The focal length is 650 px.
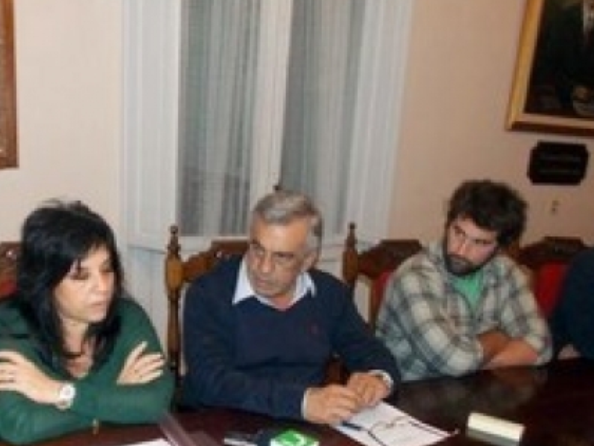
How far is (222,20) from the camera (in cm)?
253

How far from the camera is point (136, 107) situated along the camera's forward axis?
2.46 m

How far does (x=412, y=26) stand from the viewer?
9.61 feet

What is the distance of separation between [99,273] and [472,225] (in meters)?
0.94

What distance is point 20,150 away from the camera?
7.76ft

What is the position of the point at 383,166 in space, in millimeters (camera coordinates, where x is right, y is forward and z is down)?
(391, 2954, -252)

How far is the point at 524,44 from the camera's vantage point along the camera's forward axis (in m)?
3.24

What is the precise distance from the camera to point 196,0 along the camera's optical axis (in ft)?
8.12

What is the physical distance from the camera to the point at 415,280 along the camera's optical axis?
170 cm

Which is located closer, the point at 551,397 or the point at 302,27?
the point at 551,397

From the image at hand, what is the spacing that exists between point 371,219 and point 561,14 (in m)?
1.45

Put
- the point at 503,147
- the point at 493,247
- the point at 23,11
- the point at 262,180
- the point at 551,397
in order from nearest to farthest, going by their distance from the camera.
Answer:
the point at 551,397, the point at 493,247, the point at 23,11, the point at 262,180, the point at 503,147

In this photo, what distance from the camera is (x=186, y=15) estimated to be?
2432 millimetres

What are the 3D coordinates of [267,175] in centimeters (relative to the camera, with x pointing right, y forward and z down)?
(-12, 271, -19)

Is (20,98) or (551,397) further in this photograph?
(20,98)

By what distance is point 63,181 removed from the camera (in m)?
2.45

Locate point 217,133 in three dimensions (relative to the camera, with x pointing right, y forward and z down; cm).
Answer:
(-31, 261, -35)

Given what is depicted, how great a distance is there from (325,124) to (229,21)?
0.60 meters

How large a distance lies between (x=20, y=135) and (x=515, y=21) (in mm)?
2350

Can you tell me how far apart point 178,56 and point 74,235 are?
1265 millimetres

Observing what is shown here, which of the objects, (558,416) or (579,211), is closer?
(558,416)

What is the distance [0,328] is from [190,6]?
5.16 feet

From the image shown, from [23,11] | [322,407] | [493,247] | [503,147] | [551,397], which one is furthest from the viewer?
[503,147]
